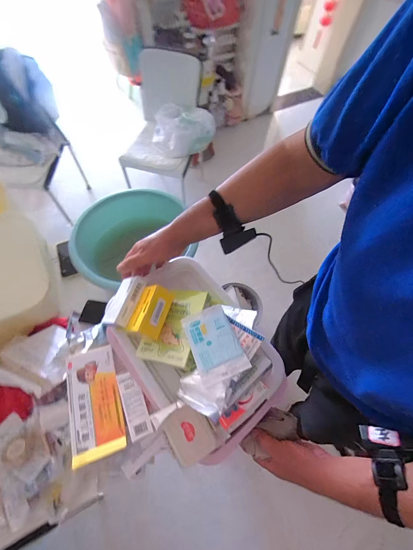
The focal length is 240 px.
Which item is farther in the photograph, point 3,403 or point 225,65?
point 225,65

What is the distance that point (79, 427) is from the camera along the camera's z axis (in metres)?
0.471

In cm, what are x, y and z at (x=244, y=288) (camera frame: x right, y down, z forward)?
(19.6, 6.8, 127.0)

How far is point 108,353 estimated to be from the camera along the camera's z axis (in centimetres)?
54.9

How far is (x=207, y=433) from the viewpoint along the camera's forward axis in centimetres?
39.3

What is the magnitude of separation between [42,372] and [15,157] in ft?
5.441

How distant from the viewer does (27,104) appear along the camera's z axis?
154.8 centimetres

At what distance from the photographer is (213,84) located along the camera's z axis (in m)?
2.143

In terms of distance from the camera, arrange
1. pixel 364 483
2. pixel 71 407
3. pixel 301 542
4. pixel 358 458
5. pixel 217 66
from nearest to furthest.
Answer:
pixel 364 483 < pixel 358 458 < pixel 71 407 < pixel 301 542 < pixel 217 66

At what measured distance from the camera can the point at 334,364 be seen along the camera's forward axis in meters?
0.434

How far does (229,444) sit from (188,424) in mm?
97

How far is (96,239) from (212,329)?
0.554 meters

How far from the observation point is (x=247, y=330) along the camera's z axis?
16.23 inches

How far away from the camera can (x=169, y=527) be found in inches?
47.84

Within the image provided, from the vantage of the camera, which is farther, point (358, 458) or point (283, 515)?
point (283, 515)

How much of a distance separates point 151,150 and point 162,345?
150.6 centimetres

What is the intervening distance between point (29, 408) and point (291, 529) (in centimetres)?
168.1

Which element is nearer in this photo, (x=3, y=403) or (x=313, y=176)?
(x=313, y=176)

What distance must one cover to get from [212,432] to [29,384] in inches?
15.35

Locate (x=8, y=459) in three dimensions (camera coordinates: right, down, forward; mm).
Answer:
(-378, 353, 467)

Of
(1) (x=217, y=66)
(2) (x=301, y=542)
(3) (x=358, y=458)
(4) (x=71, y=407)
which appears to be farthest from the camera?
(1) (x=217, y=66)

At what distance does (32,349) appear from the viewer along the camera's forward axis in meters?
0.566

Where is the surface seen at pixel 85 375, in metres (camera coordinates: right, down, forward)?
(-0.257, 0.214, 0.521)
